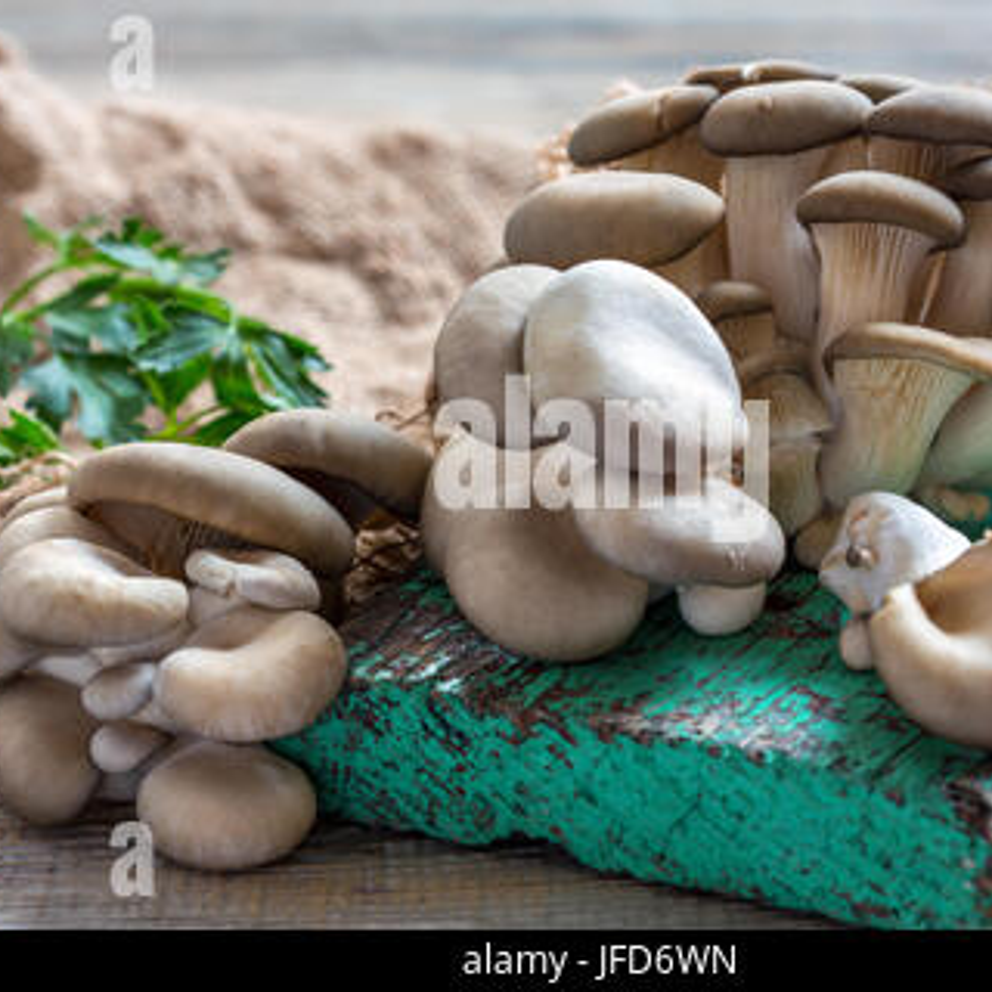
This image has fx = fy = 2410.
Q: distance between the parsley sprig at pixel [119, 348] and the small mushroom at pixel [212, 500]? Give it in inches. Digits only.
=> 7.6
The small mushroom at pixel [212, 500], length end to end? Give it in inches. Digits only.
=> 2.3
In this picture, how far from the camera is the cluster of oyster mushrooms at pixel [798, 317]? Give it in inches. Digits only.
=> 22.2
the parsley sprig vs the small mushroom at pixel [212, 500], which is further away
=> parsley sprig
